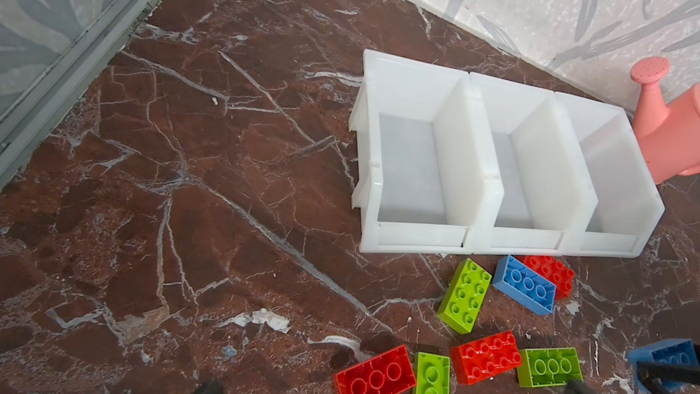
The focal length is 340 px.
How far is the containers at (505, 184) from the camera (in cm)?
36.6
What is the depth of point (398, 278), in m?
0.343
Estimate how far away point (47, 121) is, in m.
0.293
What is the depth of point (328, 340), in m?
0.299
